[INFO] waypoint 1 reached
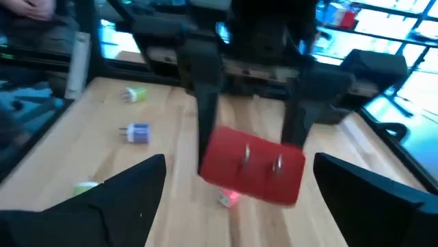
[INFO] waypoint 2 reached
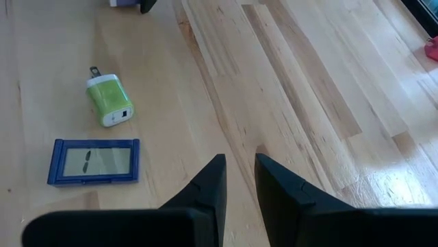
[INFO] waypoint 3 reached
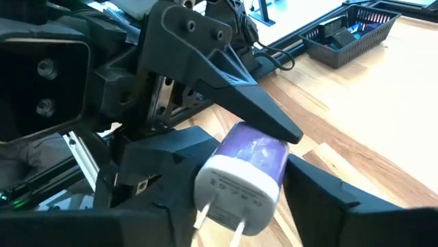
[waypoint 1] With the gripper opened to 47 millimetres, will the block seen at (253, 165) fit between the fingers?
yep
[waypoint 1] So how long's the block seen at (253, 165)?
The actual length of the block seen at (253, 165) is close to 47 millimetres.
